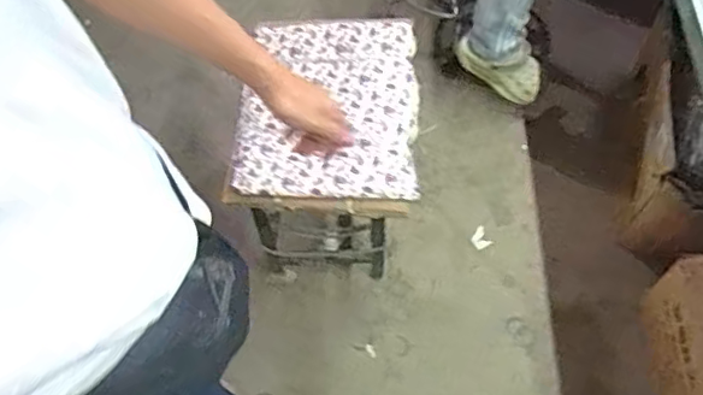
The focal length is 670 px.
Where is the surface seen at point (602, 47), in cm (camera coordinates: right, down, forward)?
(72.5, -43.3, 194.5)

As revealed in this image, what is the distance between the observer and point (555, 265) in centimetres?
165.4

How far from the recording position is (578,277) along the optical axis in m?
1.607

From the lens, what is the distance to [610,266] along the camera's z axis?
1.571 m

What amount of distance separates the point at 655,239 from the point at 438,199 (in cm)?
51.1

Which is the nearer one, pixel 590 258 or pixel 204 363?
pixel 204 363

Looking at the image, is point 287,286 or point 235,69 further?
point 287,286

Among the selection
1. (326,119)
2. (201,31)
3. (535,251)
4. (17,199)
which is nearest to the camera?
(17,199)

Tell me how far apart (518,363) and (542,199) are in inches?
18.57

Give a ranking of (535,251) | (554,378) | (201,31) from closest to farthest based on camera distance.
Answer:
(201,31), (554,378), (535,251)

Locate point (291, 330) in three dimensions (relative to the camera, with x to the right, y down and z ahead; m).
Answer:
(-0.138, 0.307, 1.557)

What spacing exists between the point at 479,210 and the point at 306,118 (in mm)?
1036

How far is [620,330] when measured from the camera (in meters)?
1.454

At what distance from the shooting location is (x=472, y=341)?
1.529 m

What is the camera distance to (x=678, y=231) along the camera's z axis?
1.502 m

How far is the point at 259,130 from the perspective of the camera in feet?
4.096

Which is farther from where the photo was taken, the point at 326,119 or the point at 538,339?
the point at 538,339

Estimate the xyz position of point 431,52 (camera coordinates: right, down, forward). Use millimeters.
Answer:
(228, -413, 1917)

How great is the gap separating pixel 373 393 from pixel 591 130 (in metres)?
0.868

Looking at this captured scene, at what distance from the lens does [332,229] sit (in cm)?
156.3

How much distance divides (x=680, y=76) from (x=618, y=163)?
258 mm

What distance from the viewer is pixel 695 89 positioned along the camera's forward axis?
1.449 metres

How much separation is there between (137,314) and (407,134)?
0.786 metres
